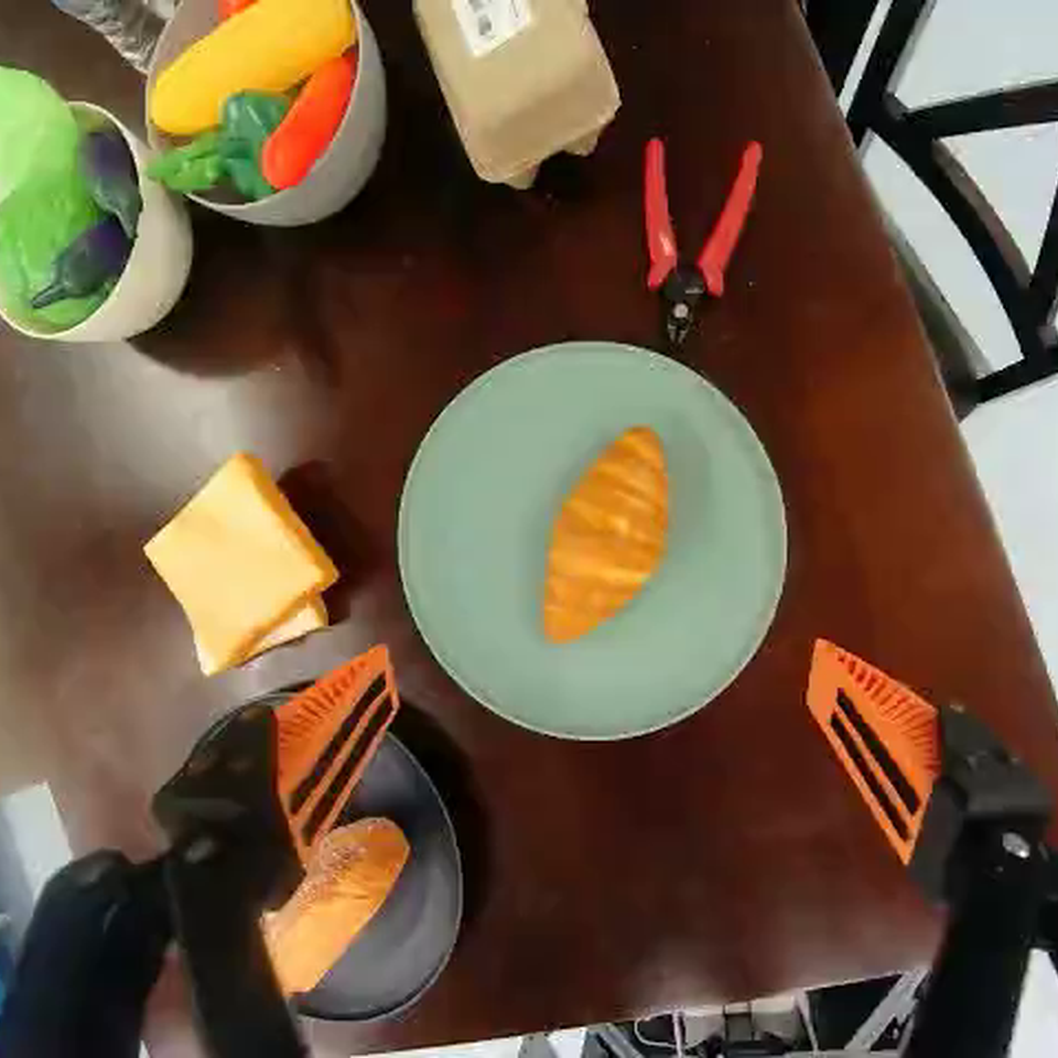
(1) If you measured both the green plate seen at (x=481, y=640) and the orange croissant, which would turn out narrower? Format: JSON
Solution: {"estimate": "orange croissant"}
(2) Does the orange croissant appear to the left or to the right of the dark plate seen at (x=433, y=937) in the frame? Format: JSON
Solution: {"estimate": "right"}
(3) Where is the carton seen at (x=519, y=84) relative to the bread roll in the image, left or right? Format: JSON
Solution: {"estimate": "right"}
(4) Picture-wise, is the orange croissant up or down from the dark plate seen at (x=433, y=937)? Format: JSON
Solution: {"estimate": "up"}
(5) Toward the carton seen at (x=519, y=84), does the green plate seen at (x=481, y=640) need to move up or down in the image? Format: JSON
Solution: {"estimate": "up"}
